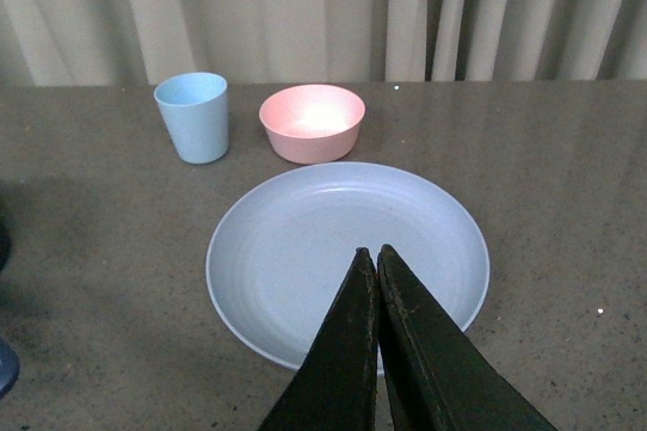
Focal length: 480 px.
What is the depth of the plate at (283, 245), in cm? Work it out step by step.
Real size ≈ 22.0 cm
Edge pixels: (208, 289), (476, 226)
Size in the image = √((476 − 208)² + (289 − 226)²) = 275 px
Distance from the camera = focal length × real size / size in the image = 480 × 22.0 / 275 = 38.4 cm
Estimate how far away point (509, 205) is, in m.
0.465
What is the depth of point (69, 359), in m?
0.333
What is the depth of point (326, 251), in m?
0.405
